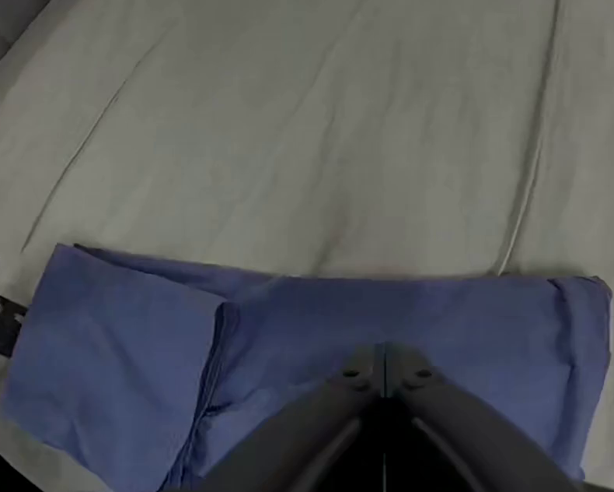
So how far away from us is the spot at (407, 12) in this picture?
16.1 in or so.
Tell me which of the spot at (507, 380) and the spot at (210, 83) sits nearer to the lens.
The spot at (507, 380) is the nearer one.
Now find how far the spot at (515, 303) is from the spot at (113, 197).
Estimated: 14.8 in.
Please tell me the depth of the spot at (106, 412) as seen from the camera.
Close to 11.4 in.
Is the spot at (113, 197) more distant from the camera than 40 in?
No.
So which is further, the spot at (515, 303) or the spot at (475, 142)?
The spot at (475, 142).
